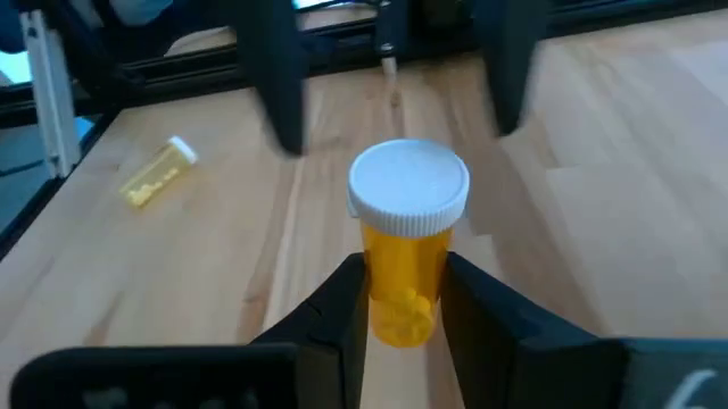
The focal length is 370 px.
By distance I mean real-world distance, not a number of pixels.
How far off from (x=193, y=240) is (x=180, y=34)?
0.414 m

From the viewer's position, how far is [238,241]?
25.0 centimetres

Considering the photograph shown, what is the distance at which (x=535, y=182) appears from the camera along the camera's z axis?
0.782 feet

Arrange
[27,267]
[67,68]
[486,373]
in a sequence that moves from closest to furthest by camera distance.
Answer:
[486,373], [27,267], [67,68]

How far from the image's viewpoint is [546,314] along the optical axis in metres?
0.069

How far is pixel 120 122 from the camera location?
0.392 meters

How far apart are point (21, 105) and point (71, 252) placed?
0.914 feet

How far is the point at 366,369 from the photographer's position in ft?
0.590

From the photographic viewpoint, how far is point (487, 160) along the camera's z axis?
258 millimetres

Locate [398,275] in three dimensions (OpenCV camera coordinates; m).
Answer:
(0.007, 0.018, 0.093)

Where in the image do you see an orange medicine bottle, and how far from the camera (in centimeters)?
(406, 245), 8.5 centimeters

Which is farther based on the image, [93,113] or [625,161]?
[93,113]

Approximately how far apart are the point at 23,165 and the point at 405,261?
45.6 cm

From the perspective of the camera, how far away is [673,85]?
10.85 inches

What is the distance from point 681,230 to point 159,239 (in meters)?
0.328

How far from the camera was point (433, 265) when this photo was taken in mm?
93

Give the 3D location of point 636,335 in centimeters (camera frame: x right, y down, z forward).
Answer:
(12.2, 6.0, 16.8)

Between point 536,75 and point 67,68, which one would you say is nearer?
point 536,75
